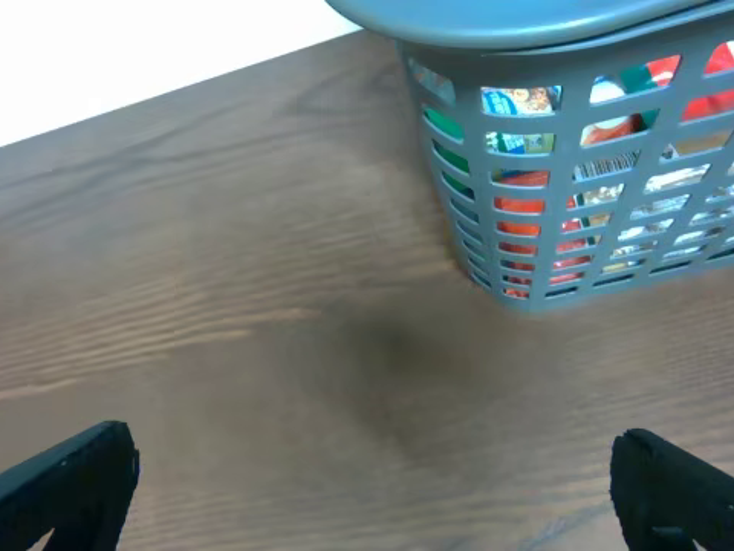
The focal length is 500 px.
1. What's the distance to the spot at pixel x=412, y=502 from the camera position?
32.5 centimetres
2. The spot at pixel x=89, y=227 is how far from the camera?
51.9 centimetres
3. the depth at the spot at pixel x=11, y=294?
49.6 centimetres
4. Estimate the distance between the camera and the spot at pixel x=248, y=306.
42.7 centimetres
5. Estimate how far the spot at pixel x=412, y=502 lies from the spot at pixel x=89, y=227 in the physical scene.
42.3 centimetres
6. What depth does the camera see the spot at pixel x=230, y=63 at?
59.2 centimetres
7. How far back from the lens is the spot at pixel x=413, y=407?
35.5 centimetres
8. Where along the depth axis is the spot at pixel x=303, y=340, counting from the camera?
40.0 centimetres
